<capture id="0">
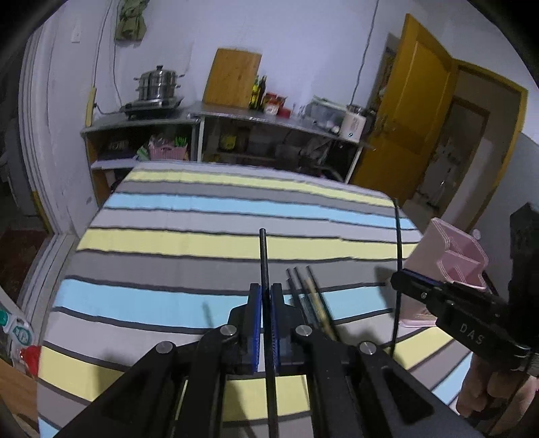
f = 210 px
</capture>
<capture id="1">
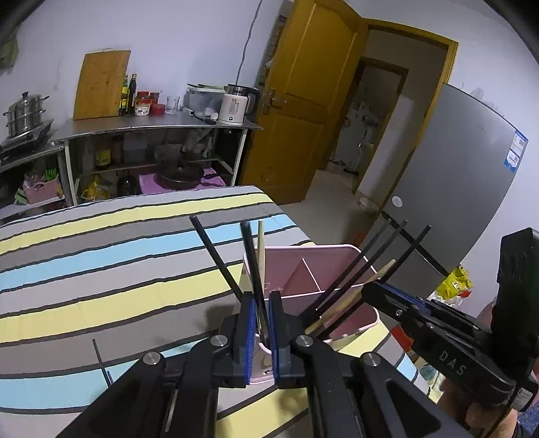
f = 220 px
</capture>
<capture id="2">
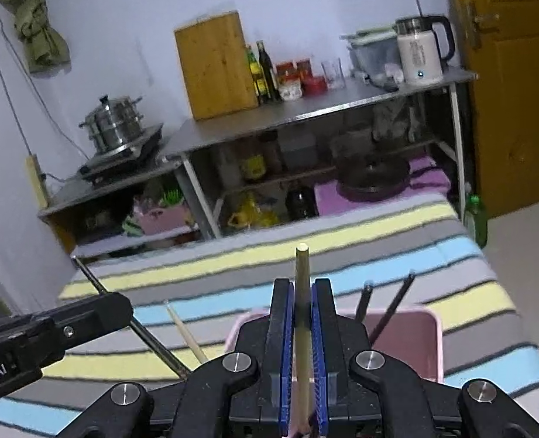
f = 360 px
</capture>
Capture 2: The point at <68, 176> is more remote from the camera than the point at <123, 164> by 0.31 metres.
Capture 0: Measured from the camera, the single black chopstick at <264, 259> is 0.14 metres away.
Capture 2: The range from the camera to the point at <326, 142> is 1.56 metres.
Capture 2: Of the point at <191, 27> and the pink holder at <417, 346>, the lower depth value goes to the pink holder at <417, 346>.
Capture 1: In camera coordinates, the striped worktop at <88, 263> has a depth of 0.26 metres.
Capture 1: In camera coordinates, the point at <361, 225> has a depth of 2.25 metres.
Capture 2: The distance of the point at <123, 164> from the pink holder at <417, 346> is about 1.28 metres.
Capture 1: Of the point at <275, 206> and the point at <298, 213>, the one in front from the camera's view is the point at <275, 206>.
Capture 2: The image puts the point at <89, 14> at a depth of 1.37 metres.
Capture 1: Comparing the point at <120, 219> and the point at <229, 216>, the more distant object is the point at <229, 216>.
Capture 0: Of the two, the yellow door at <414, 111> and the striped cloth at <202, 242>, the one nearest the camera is the striped cloth.
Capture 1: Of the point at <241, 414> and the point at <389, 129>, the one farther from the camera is the point at <389, 129>.
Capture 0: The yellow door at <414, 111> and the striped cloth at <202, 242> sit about 1.77 metres from each other.
